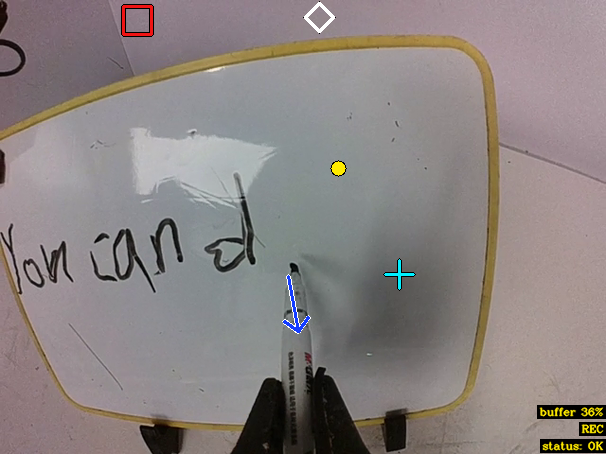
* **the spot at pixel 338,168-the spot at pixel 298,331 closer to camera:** the spot at pixel 298,331
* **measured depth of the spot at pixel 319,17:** 41 cm
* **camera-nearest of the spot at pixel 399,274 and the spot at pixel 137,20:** the spot at pixel 399,274
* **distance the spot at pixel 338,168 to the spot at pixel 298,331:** 7 cm
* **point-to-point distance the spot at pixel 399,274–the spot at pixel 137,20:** 76 cm
